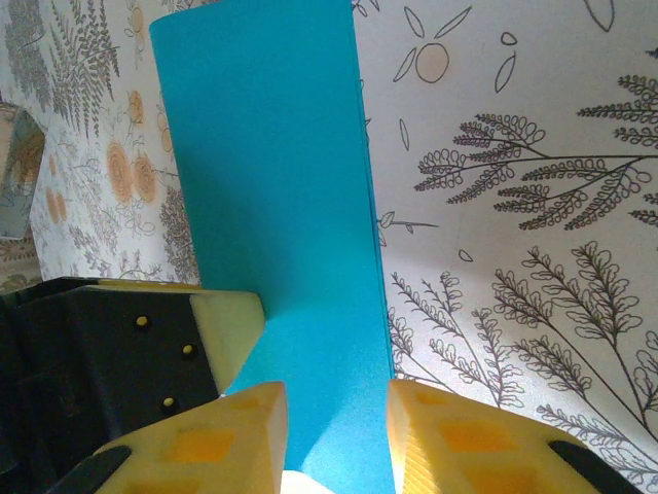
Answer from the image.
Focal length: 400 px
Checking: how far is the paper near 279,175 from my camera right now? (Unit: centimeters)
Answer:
14.3 cm.
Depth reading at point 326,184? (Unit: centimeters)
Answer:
13.0 cm.
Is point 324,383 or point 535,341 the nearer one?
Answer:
Point 535,341.
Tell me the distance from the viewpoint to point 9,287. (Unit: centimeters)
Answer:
57.3 cm.
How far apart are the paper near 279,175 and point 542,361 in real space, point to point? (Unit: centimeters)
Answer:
9.9 cm.
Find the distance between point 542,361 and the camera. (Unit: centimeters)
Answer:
9.5 cm.
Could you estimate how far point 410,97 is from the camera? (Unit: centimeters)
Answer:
10.5 cm.
